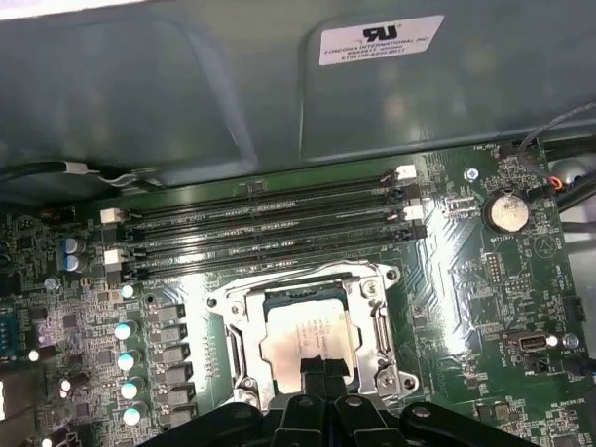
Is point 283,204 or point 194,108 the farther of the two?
point 283,204

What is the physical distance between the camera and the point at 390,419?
10.9 centimetres

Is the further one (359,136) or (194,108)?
(359,136)

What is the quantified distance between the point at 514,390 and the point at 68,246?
24.4 centimetres

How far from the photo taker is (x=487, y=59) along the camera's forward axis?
0.120 m

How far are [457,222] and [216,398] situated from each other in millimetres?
158

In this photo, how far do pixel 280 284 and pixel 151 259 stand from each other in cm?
6.9

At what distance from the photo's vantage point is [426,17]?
0.305 feet

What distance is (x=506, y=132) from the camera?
0.672 feet

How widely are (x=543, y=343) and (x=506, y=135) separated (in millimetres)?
109

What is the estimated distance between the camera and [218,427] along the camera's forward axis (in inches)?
3.95

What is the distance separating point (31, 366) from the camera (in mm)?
193

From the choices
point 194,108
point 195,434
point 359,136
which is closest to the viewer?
point 195,434

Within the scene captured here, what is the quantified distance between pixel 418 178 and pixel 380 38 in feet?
0.399

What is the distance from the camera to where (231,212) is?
20.7cm

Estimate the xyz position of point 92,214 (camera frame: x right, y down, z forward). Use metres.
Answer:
(-0.112, -0.005, 0.208)

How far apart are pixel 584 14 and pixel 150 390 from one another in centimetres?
23.0

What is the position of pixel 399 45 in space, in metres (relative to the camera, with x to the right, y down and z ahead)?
(0.028, -0.048, 0.104)

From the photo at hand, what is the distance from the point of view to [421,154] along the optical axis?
211 mm

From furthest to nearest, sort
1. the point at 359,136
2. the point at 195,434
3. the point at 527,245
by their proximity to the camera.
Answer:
the point at 527,245 > the point at 359,136 > the point at 195,434

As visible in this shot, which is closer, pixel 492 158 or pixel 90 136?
pixel 90 136

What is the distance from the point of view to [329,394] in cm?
12.5

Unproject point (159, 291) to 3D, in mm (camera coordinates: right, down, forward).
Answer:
(-73, 36, 203)
